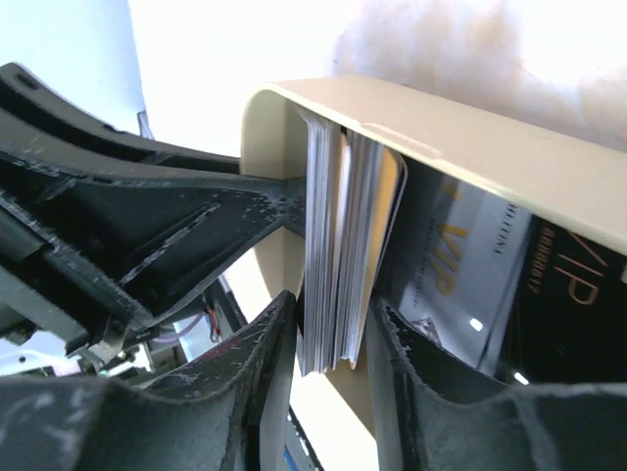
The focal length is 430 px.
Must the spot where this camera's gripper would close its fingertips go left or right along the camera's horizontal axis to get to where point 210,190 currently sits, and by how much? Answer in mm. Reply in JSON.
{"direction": "left", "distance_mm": 46}

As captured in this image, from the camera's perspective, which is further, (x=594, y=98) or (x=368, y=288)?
(x=368, y=288)

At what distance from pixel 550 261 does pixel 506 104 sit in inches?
1.67

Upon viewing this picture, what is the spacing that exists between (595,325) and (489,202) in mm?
39

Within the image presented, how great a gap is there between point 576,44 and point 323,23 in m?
0.11

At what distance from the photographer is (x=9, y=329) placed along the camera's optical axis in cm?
17.4

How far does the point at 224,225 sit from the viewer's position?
17.4cm

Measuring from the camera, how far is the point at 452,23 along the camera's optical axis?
11.7 centimetres

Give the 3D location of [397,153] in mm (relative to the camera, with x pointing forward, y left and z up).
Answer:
(120, -24, 23)

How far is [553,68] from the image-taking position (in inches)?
3.75

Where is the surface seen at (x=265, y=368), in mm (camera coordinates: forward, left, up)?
(84, 9, -26)

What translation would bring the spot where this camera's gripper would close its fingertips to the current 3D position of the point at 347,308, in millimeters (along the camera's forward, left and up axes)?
(-14, -4, -2)

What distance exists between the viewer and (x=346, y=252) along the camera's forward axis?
0.419 feet

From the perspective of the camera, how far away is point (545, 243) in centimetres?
9.9

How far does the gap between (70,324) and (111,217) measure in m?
0.04

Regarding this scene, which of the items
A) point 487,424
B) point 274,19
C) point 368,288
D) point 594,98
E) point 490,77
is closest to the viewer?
point 487,424

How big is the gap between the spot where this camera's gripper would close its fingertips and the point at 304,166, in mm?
55

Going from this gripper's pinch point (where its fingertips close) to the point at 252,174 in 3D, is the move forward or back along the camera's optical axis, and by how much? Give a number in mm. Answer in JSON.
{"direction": "forward", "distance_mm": 25}

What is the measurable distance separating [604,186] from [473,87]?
0.189 ft

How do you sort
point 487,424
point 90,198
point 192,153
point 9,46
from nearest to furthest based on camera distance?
point 487,424 < point 90,198 < point 192,153 < point 9,46

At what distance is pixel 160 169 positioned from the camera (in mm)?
161

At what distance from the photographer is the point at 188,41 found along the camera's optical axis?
0.34 m

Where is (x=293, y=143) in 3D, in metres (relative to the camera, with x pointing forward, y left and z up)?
(0.167, 0.008, 0.036)

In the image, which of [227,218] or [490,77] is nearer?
[490,77]

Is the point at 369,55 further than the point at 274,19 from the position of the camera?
No

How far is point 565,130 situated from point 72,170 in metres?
0.14

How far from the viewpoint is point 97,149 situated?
172 millimetres
